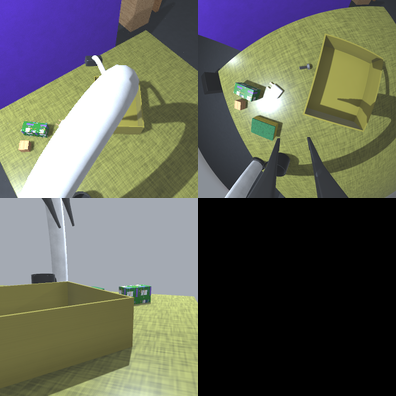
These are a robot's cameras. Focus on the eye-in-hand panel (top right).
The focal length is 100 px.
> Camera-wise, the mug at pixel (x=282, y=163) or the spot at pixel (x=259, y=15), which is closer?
The mug at pixel (x=282, y=163).
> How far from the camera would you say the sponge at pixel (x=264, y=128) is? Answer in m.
Approximately 0.37 meters.
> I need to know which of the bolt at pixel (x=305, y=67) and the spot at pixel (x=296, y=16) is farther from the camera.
The spot at pixel (x=296, y=16).
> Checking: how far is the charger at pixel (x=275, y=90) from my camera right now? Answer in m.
Approximately 0.37 meters.
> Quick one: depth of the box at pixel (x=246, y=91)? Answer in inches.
Approximately 13 inches.
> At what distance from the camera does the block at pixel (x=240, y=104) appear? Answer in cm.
Approximately 37 centimeters.
